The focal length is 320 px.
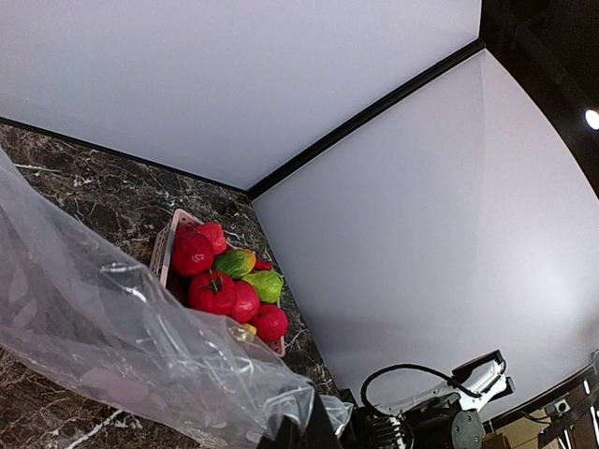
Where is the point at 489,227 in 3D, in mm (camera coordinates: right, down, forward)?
(544, 5, 770)

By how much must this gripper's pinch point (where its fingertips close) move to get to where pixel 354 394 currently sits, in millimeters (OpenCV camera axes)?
(193, 469, 800)

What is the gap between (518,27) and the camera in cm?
200.7

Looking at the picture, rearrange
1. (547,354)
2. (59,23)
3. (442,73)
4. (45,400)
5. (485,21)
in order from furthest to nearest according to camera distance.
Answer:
(485,21) > (442,73) > (547,354) > (59,23) > (45,400)

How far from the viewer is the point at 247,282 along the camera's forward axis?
2.043 ft

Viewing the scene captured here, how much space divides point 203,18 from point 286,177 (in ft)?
2.181

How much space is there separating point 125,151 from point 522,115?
1.066 meters

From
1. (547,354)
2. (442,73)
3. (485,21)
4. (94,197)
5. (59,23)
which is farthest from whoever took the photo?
(485,21)

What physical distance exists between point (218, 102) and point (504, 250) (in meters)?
0.823

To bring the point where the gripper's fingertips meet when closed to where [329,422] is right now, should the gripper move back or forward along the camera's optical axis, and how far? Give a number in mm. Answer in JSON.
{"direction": "back", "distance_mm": 25}

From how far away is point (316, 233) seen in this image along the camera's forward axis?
39.62 inches

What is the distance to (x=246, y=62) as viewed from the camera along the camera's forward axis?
59.5 centimetres

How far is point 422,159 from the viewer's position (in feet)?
2.886

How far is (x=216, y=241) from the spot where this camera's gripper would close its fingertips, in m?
0.485

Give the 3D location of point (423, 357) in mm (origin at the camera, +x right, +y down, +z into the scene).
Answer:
(377, 376, 811)

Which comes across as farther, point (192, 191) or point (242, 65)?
point (192, 191)

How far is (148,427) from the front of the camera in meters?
0.362

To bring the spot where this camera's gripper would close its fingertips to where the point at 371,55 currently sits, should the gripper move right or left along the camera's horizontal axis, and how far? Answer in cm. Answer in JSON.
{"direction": "right", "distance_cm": 20.3}

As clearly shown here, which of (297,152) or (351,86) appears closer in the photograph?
(351,86)

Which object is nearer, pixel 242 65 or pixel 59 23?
pixel 59 23

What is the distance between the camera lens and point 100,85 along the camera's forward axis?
468mm

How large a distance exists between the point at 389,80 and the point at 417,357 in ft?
2.685

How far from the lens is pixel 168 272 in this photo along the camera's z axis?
49.6 centimetres

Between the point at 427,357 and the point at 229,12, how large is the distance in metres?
0.960

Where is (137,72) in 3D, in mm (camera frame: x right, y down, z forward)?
(-279, -277, 489)

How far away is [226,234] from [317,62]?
0.484m

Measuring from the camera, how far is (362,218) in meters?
0.947
